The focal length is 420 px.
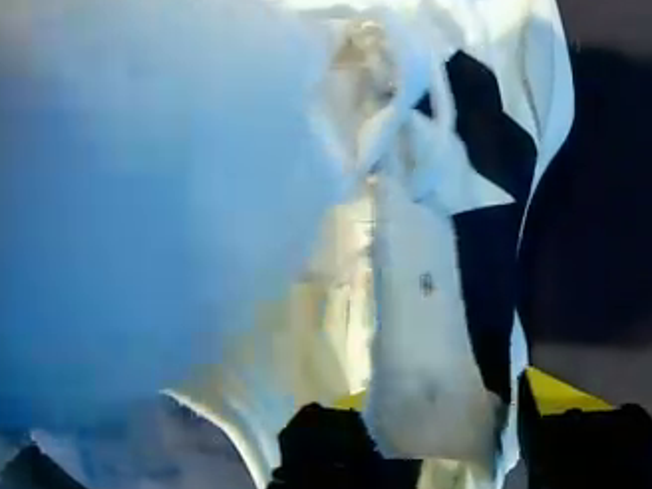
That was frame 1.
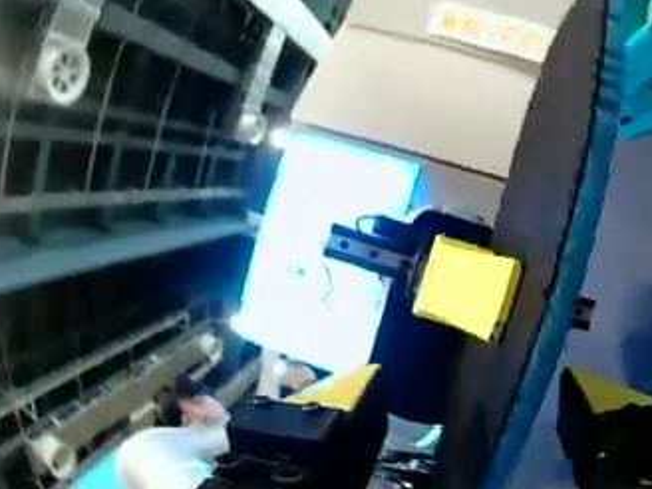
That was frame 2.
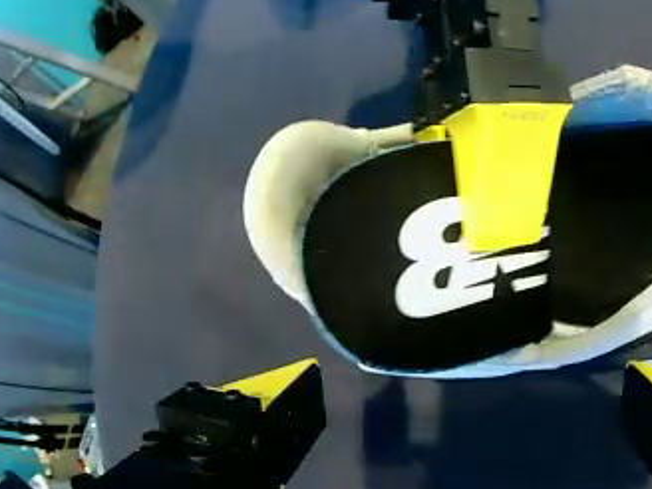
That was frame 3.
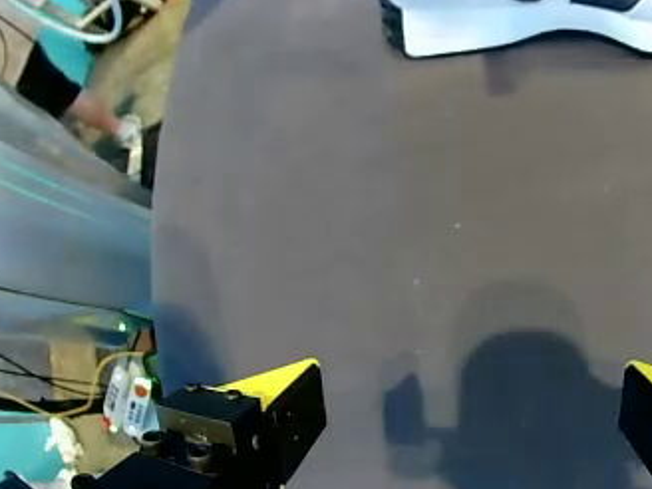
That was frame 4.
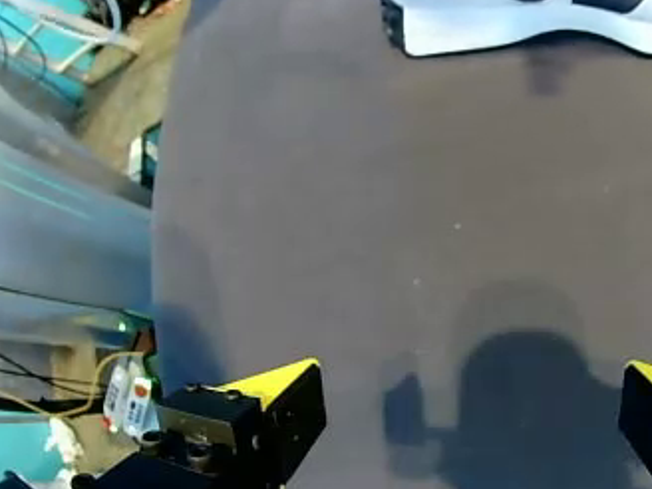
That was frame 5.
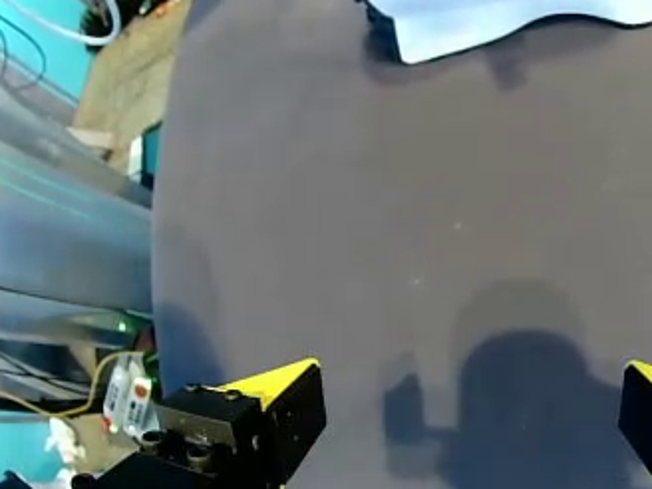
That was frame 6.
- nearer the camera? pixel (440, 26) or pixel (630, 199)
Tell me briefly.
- Going with pixel (630, 199).
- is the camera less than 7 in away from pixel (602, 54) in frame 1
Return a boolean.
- true
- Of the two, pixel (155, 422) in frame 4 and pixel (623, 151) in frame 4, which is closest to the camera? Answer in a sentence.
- Pixel (623, 151) in frame 4 is closest.
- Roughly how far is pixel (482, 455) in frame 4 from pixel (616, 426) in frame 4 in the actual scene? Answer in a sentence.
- My estimate is 3 in.
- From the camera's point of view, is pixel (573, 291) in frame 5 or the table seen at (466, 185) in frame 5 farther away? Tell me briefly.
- Probably the table seen at (466, 185) in frame 5.
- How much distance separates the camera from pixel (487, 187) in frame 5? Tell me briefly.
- Depth: 8 in.
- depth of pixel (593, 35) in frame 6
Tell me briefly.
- Roughly 8 in from the viewpoint.
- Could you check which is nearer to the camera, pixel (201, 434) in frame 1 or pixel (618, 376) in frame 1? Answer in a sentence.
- That would be pixel (618, 376) in frame 1.
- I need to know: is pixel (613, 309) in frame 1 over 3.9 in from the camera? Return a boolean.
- true
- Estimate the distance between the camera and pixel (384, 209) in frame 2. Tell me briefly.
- 72 in or so.
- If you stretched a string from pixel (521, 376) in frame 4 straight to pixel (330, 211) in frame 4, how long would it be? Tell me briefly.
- 6 in or so.
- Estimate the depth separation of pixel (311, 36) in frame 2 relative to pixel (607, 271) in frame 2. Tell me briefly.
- By about 219 in.
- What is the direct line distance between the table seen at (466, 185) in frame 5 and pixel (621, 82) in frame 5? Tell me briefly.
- Estimated: 5 in.
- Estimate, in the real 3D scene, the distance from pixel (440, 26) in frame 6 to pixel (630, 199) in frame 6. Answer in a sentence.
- I get 6 in.
